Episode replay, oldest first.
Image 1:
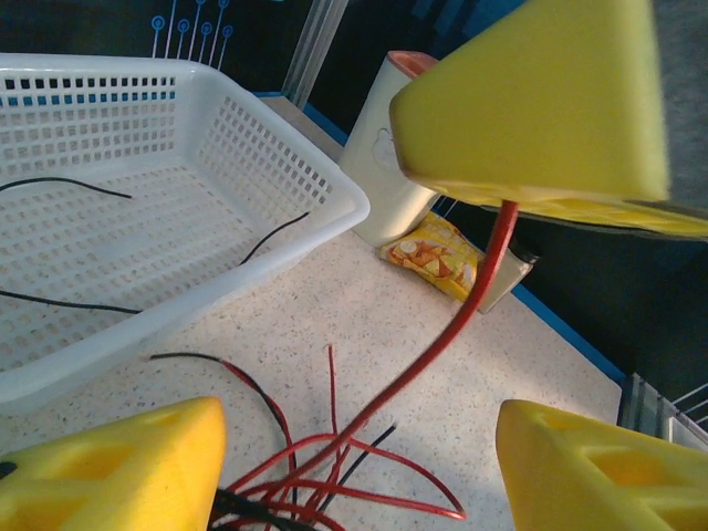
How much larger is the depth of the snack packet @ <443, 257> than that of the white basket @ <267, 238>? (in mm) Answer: 83
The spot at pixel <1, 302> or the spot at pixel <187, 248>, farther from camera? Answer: spot at pixel <187, 248>
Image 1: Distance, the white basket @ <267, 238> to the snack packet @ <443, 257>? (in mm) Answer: 217
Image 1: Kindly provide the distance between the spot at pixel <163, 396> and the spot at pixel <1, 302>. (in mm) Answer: 129
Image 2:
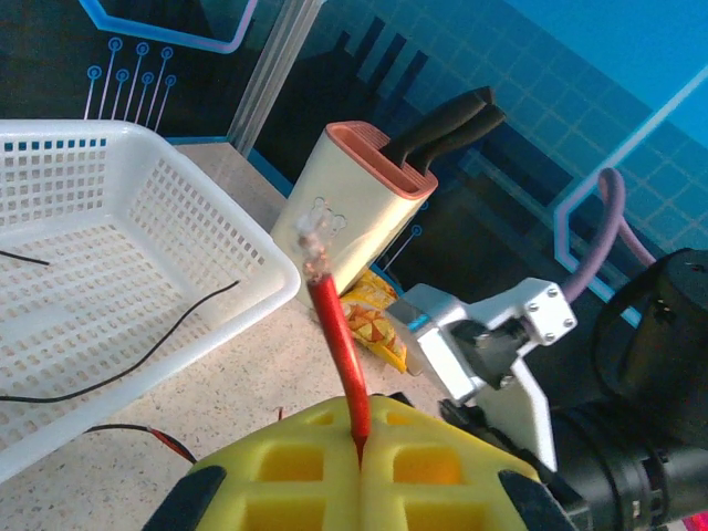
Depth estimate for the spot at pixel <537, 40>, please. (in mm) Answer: 539
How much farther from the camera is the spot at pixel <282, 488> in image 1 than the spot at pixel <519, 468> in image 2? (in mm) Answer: 222
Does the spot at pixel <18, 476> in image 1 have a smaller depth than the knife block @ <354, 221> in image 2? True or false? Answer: true
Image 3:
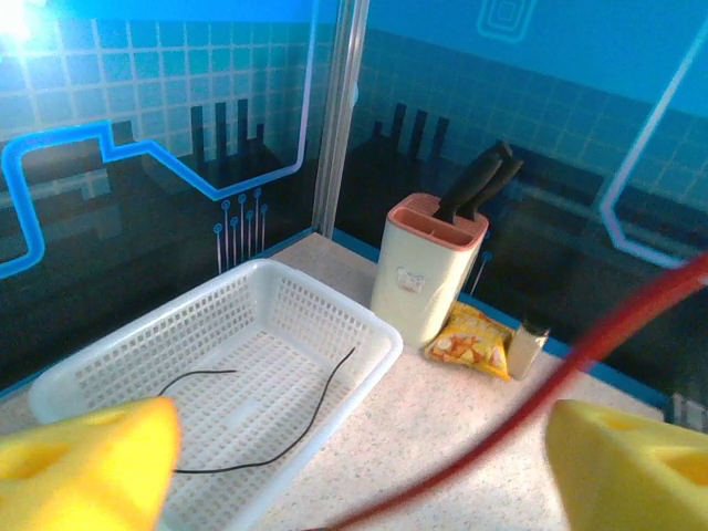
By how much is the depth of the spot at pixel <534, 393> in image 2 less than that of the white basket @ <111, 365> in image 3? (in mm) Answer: 322
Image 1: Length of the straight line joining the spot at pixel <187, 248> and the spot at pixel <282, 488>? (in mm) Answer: 233
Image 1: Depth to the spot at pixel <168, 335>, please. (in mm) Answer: 344
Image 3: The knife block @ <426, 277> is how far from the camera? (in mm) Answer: 617
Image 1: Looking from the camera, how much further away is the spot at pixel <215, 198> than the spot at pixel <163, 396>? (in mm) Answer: 166
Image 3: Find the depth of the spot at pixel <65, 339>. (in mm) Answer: 584
